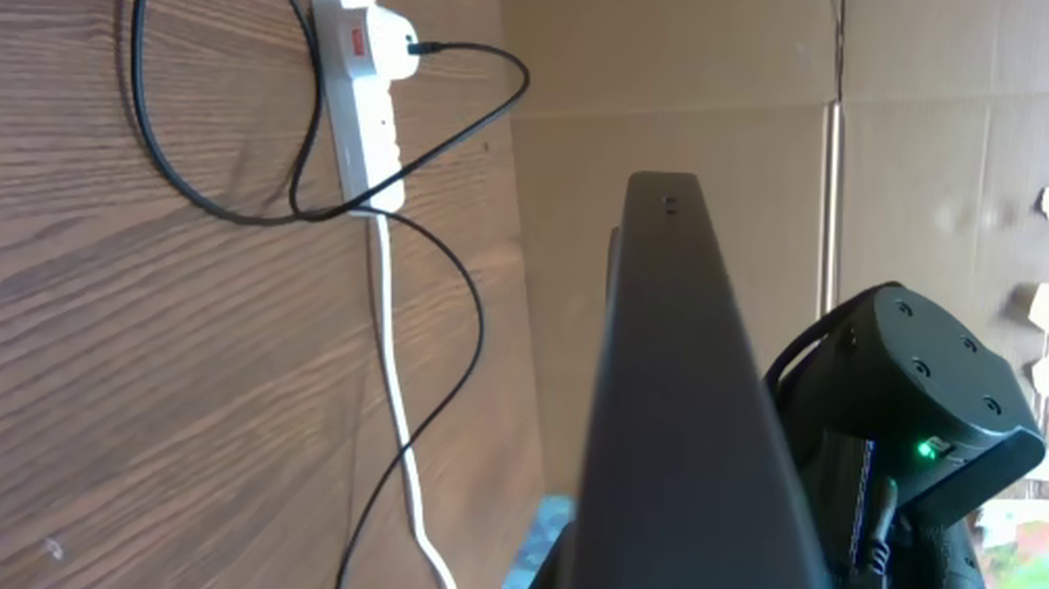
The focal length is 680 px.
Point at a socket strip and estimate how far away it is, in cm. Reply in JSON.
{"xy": [365, 34], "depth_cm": 47.4}
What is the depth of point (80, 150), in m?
0.31
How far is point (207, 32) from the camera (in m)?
0.39
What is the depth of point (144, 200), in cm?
34.3
